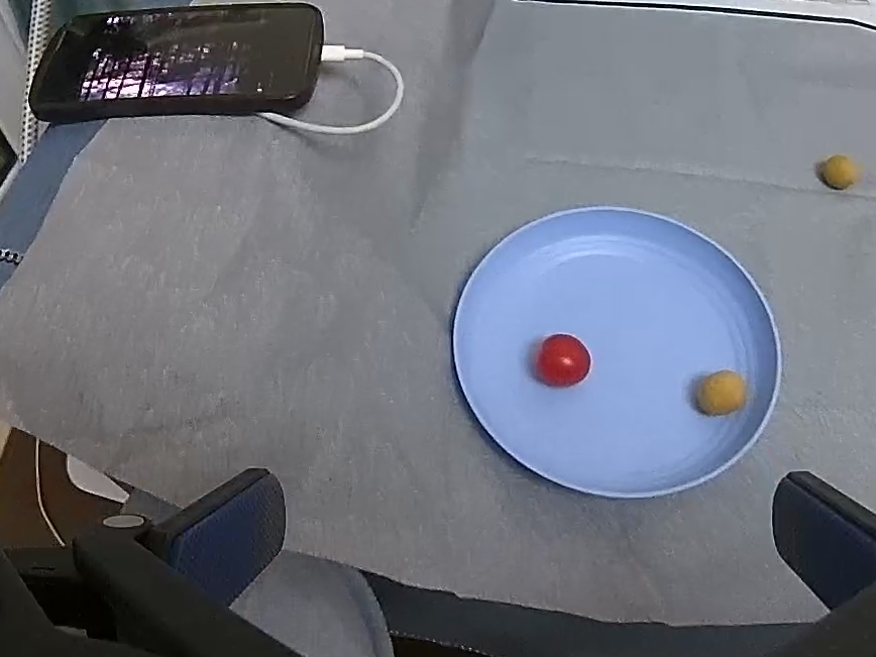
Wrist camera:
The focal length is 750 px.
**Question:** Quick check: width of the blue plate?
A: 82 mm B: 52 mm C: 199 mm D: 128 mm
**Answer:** C

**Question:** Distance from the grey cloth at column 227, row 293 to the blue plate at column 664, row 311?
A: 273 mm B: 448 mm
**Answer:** A

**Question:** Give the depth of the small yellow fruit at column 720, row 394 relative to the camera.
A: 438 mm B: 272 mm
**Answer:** A

